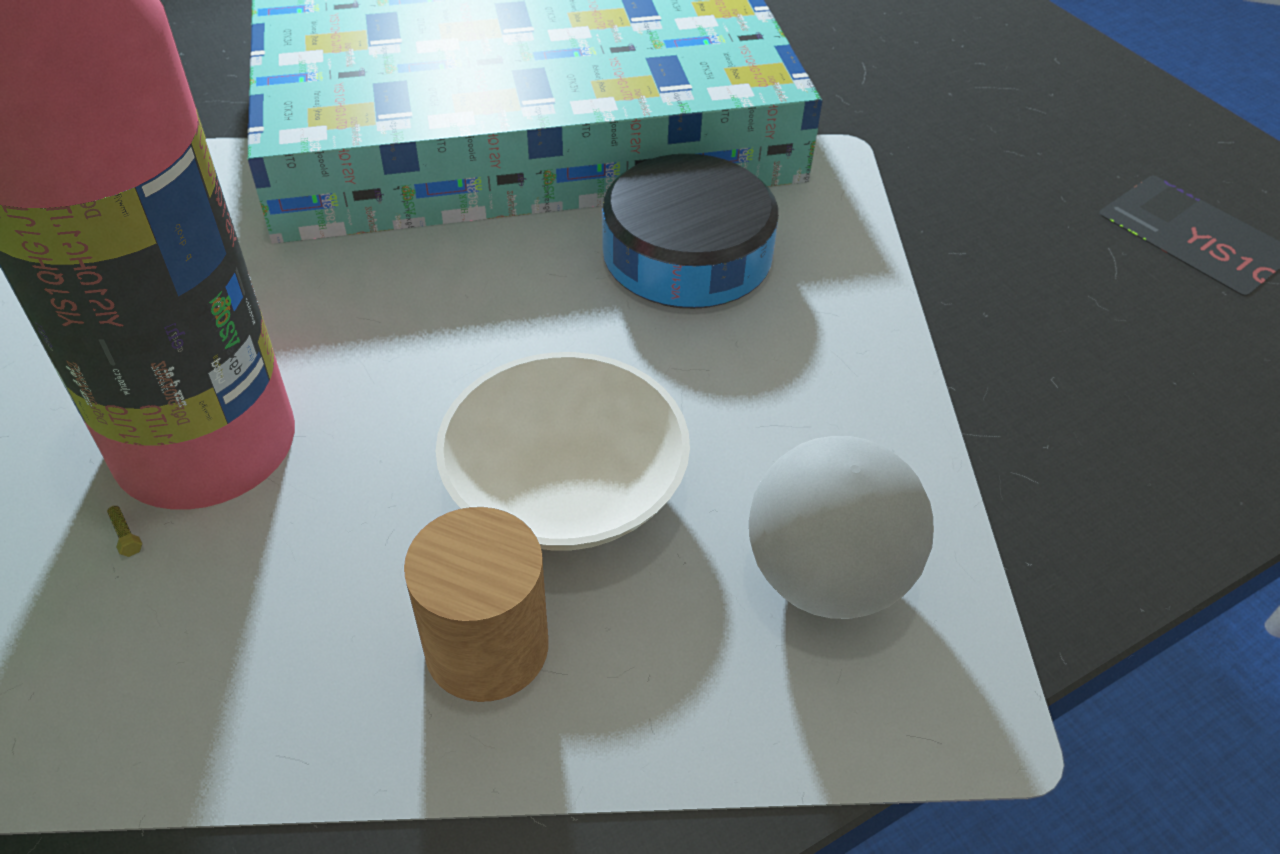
What margin of depth does the card at (1197, 234) have over the ball at (841, 527)?
(A) 14.2 centimetres
(B) 20.5 centimetres
(C) 9.8 centimetres
(D) 6.7 centimetres
B
How far apart are the cylinder at (479, 602) and the card at (1197, 234) in real space, point to point?
(A) 29.6 centimetres
(B) 43.9 centimetres
(C) 65.0 centimetres
B
Give me the depth of the cylinder at (479, 602).
(A) 345.0 centimetres
(B) 75.4 centimetres
(C) 161.3 centimetres
(D) 35.2 centimetres
D
need distance the box at (507, 105) to the ball at (841, 527)
(A) 50.1 centimetres
(B) 29.6 centimetres
(C) 84.9 centimetres
(D) 17.4 centimetres
B
Which one is more distant from the lens: the spot at (1180, 750) or the box at (507, 105)?
(A) the box at (507, 105)
(B) the spot at (1180, 750)
B
What's the range from the camera to the spot at (793, 67)?
(A) 57.7 centimetres
(B) 26.4 centimetres
A
